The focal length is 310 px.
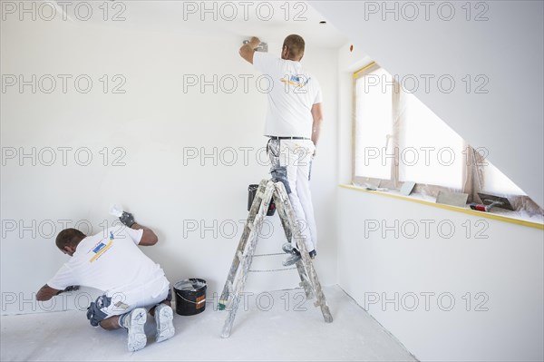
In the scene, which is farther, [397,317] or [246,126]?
[246,126]

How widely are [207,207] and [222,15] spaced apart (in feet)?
5.22

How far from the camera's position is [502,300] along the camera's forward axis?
54.9 inches

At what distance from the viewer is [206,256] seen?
2.81m

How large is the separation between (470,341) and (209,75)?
264cm

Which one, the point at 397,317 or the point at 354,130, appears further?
the point at 354,130

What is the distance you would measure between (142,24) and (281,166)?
1.63m

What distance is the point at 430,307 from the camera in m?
1.83

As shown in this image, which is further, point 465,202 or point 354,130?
point 354,130

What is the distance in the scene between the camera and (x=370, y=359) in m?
1.93

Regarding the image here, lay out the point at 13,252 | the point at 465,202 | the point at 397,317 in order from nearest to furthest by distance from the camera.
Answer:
the point at 465,202 < the point at 397,317 < the point at 13,252

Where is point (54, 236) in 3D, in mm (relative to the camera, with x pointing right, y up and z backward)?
(-1815, -462, -2562)

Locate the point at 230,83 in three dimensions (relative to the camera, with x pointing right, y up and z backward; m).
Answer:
(-0.37, 0.88, -2.78)

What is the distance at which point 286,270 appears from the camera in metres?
2.97

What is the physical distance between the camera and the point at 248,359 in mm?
1961

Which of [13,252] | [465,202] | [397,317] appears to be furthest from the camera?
[13,252]

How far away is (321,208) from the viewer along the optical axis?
304cm

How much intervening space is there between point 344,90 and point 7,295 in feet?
11.2

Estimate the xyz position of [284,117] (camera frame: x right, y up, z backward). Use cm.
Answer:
(9, 48, -230)

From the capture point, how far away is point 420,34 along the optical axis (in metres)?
0.56

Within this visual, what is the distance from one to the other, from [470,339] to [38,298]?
280 cm

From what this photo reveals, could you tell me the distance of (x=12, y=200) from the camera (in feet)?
8.20

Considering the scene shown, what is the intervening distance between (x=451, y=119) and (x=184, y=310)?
98.8 inches
